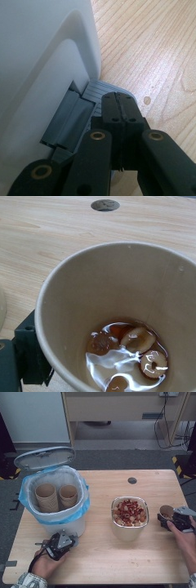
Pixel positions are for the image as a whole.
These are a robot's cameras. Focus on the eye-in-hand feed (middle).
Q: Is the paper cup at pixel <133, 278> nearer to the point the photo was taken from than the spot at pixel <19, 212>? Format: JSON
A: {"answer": true}
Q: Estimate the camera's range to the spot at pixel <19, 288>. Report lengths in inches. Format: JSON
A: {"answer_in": 7.5}
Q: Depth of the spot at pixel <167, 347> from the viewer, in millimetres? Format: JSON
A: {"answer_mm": 111}
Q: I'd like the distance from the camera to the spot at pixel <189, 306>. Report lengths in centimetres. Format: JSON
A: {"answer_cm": 8.6}
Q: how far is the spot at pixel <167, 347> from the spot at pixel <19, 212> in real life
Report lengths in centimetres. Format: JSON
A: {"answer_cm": 31.0}
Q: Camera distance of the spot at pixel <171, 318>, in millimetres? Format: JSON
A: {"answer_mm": 101}
